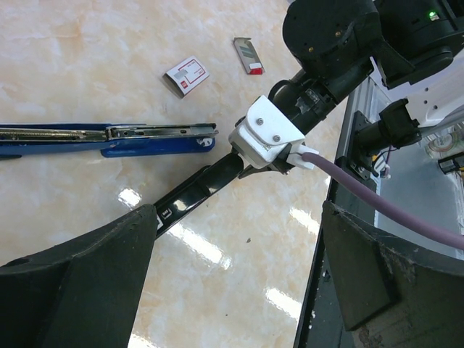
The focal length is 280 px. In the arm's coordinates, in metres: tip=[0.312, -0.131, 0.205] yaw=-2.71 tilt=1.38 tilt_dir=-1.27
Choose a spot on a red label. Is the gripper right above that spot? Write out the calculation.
Red label: at (187, 76)
Going straight down, the gripper lands at: (140, 262)
Error right in the image ≈ 0.021 m
Error up in the image ≈ 0.259 m
Image right, in the arm's axes = (cos(yaw), sin(yaw)) = (cos(-2.71), sin(-2.71)) = (-0.908, -0.418)
Image up, in the arm's axes = (-sin(yaw), cos(yaw)) = (0.418, -0.908)
Move = error right × image right + error up × image up = 0.021 × (-0.908, -0.418) + 0.259 × (0.418, -0.908) = (0.089, -0.244) m
New position = tip + move = (0.312, -0.131) + (0.089, -0.244) = (0.401, -0.375) m
Length of the move = √(0.089² + (-0.244)²) = 0.260 m
Lined up (within 0.02 m)? 0.260 ≥ 0.02, so no
